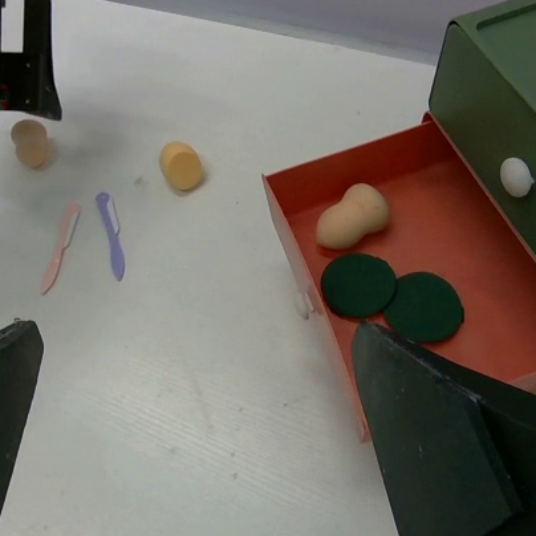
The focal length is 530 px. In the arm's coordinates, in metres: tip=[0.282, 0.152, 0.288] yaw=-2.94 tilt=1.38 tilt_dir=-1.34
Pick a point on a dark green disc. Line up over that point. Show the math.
Dark green disc: pixel (358, 280)
Going straight down, the gripper lands at: (258, 473)
Offset right in the image ≈ 0.084 m
Offset up in the image ≈ 0.117 m
Image right, in the arm's axes = (cos(yaw), sin(yaw)) = (cos(-2.94), sin(-2.94)) = (-0.980, -0.200)
Image up, in the arm's axes = (-sin(yaw), cos(yaw)) = (0.200, -0.980)
Move = offset right × image right + offset up × image up = 0.084 × (-0.980, -0.200) + 0.117 × (0.200, -0.980) = (-0.059, -0.131) m
New position = tip + move = (0.282, 0.152) + (-0.059, -0.131) = (0.223, 0.021) m
Distance to move = √((-0.059)² + (-0.131)²) = 0.144 m
Lined up to begin with (within 0.02 m)? 0.144 ≥ 0.02, so no
